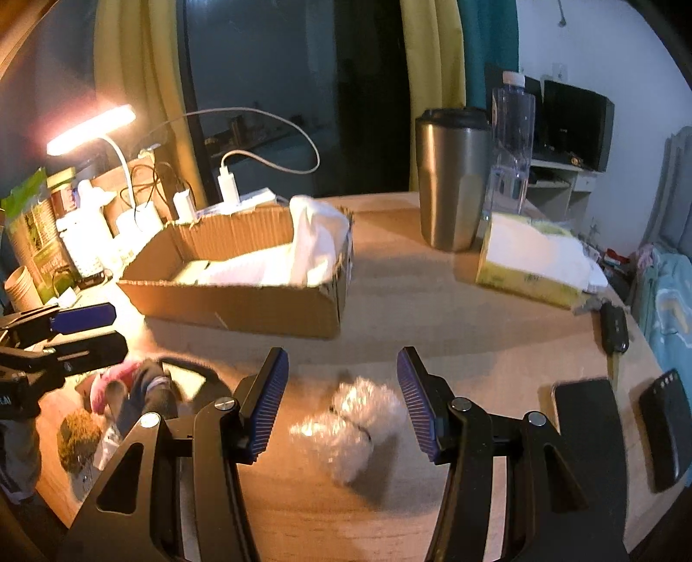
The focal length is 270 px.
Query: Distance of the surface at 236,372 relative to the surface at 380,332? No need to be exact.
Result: approximately 0.13 m
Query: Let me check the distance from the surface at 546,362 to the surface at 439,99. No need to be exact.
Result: approximately 0.79 m
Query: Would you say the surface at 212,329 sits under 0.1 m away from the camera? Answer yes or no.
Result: no
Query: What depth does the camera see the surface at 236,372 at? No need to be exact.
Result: approximately 0.21 m
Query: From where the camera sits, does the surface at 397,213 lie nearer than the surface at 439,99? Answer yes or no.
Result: yes
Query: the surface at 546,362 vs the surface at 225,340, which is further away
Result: the surface at 225,340
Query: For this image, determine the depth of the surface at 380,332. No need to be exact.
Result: approximately 0.23 m
